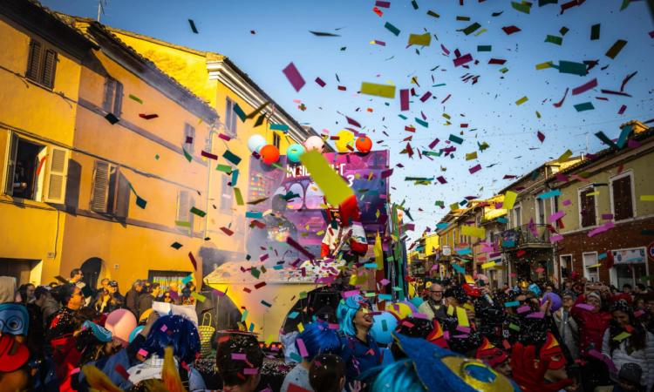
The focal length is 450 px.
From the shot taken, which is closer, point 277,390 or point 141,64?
point 277,390

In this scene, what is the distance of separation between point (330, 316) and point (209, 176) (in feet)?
42.5

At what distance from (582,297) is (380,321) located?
3.78 meters

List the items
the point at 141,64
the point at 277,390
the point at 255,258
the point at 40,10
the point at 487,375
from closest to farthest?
the point at 487,375 → the point at 277,390 → the point at 255,258 → the point at 40,10 → the point at 141,64

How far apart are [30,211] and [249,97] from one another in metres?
12.5

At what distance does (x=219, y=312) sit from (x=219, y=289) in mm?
435

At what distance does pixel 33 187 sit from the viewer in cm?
1163

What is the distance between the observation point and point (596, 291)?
6793 mm

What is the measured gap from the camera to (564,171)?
22531mm

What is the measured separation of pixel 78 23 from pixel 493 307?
42.9 feet

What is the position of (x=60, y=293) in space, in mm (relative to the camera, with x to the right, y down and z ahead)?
(-4677, 1707, 7883)

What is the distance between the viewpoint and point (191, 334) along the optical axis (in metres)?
3.05

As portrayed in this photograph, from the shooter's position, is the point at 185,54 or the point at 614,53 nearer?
the point at 614,53

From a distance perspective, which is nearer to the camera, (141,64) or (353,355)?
(353,355)

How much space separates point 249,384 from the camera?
2.41m

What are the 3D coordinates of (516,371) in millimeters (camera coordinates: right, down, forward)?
(1341, 1243, 3176)

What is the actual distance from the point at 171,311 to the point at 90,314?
0.71m

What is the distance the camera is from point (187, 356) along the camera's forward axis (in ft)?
9.77

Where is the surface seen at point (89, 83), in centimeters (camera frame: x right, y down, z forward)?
(-697, -331, 1317)

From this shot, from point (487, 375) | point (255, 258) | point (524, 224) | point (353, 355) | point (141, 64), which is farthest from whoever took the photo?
point (524, 224)

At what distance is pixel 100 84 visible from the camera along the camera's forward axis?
44.5 feet

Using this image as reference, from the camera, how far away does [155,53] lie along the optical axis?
64.1 ft

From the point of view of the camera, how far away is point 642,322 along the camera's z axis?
5.96 m
